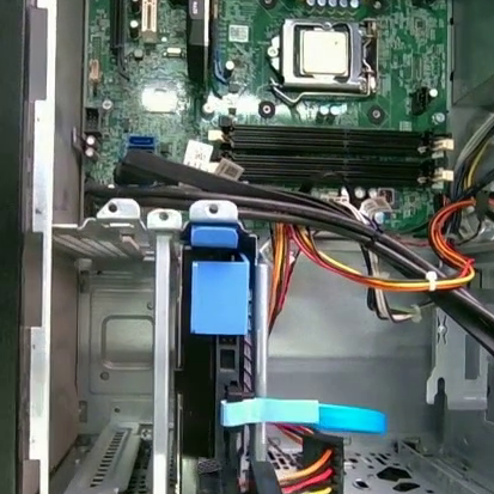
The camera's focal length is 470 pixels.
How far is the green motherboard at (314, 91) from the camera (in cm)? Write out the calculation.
Actual size: about 24.7 cm
Edge pixels: (85, 91), (446, 91)
Size in the image = 446 - 85 = 361 px
Depth = focal length * actual size / size in the image = 470 * 24.7 / 361 = 32.2 cm
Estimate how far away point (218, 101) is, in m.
0.315
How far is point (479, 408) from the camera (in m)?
0.278
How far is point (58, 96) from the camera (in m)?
0.256
